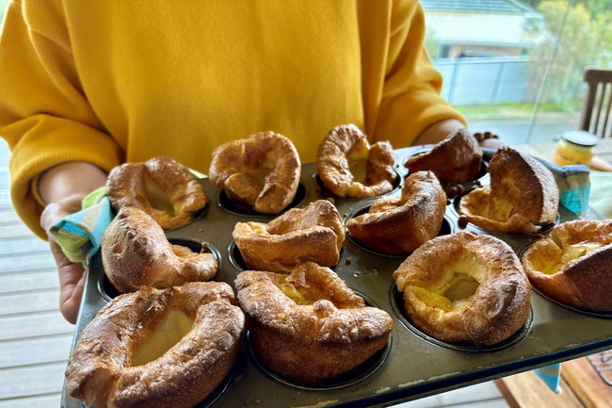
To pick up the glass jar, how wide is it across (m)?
0.078 m
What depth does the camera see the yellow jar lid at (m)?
1.014 m
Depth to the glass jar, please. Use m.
1.003 m
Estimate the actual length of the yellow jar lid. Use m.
0.061 m
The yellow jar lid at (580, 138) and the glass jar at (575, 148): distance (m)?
0.024 m
